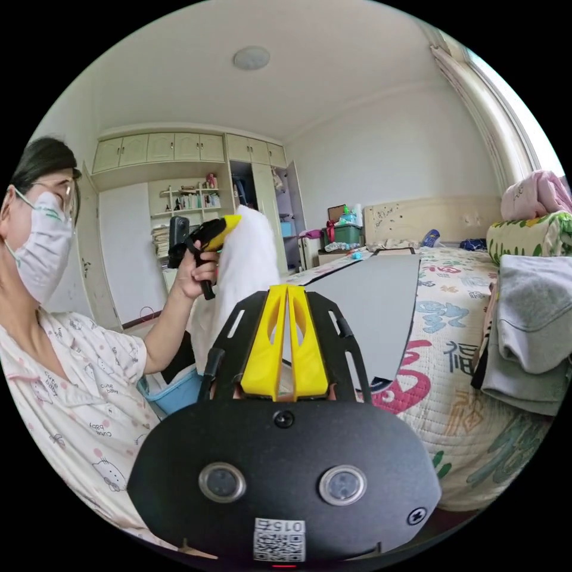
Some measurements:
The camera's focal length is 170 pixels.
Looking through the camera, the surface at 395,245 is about 2431 mm away.
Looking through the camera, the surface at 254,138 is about 3410 mm away.
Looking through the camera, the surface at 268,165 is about 3840 mm away.
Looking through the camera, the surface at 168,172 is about 2713 mm away.
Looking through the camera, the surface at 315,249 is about 3844 mm away.
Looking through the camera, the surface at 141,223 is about 2773 mm away.
